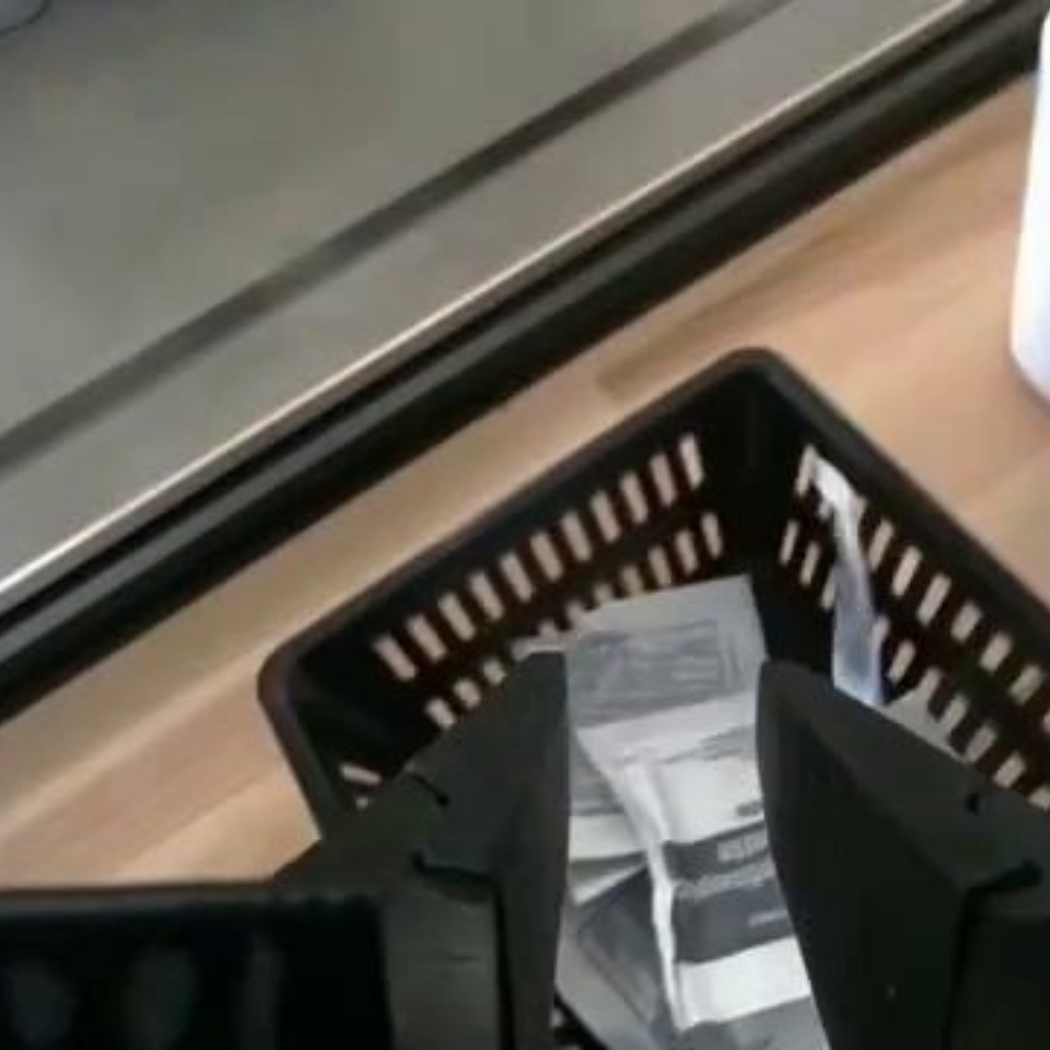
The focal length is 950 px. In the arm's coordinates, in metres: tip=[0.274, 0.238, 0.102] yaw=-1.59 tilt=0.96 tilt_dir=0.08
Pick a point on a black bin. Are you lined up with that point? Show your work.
Black bin: at (678, 506)
Spot straight below the gripper: (699, 847)
Error right in the image ≈ 0.001 m
Error up in the image ≈ 0.068 m
Image right, in the arm's axes = (cos(yaw), sin(yaw)) = (cos(-1.59), sin(-1.59)) = (-0.019, -1.000)
Image up, in the arm's axes = (-sin(yaw), cos(yaw)) = (1.000, -0.019)
Move = error right × image right + error up × image up = 0.001 × (-0.019, -1.000) + 0.068 × (1.000, -0.019) = (0.068, -0.002) m
Goal = tip + move = (0.274, 0.238) + (0.068, -0.002) = (0.342, 0.236) m
Distance to move = √(0.068² + (-0.002)²) = 0.068 m
Lined up (within 0.02 m)? 0.068 ≥ 0.02, so no
